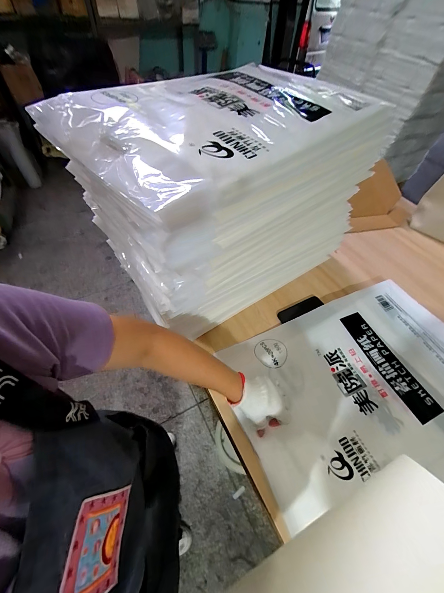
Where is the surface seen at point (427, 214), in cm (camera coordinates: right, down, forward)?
(78.5, -31.2, 92.9)

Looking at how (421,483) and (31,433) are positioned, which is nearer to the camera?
(31,433)

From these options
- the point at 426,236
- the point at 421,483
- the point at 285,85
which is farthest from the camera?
the point at 426,236

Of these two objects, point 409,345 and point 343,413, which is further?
point 409,345

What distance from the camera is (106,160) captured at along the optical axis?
347mm

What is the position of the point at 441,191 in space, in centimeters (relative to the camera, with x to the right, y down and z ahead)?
(79.0, -37.9, 87.5)

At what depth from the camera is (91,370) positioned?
288mm

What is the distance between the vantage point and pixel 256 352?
609 millimetres

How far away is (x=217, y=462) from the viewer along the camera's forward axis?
114.9 centimetres

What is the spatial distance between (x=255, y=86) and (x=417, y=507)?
0.722m

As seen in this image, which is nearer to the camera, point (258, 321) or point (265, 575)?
point (265, 575)

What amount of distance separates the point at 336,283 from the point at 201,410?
3.060 ft

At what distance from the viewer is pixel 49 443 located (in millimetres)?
202

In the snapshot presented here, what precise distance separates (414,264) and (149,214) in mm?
933

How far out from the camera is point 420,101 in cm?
173.5

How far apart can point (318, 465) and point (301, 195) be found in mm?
522

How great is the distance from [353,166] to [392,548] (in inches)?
24.86

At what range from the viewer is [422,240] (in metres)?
0.924

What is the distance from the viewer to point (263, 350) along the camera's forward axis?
61.1 cm

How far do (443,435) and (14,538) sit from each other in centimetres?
71.8

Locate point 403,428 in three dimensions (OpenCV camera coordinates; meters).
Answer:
(0.391, 0.283, 0.524)

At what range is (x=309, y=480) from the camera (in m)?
0.461

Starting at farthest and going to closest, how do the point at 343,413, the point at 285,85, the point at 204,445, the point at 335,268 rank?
1. the point at 204,445
2. the point at 335,268
3. the point at 285,85
4. the point at 343,413
